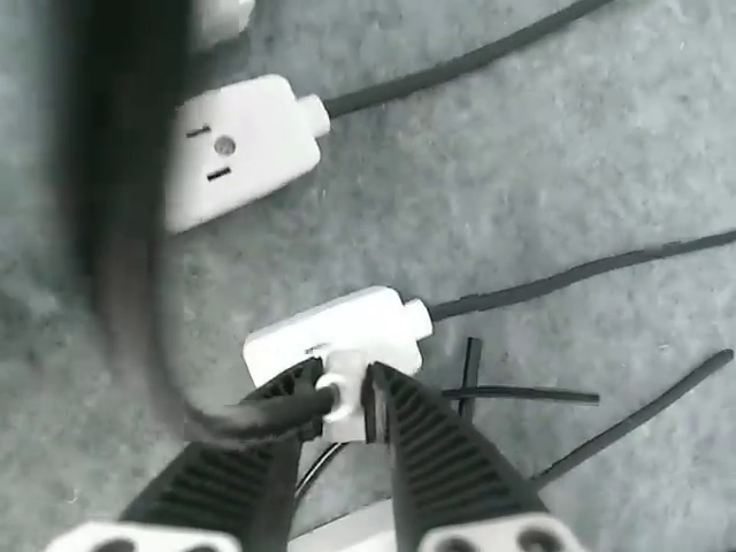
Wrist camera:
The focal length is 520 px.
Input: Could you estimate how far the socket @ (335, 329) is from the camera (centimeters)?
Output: 15.3
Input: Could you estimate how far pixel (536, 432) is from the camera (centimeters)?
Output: 19.2
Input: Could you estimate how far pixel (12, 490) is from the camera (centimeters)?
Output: 15.1
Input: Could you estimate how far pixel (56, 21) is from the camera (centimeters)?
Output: 15.0
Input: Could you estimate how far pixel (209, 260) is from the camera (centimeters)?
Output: 16.2
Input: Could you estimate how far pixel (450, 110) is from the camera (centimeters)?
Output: 18.0
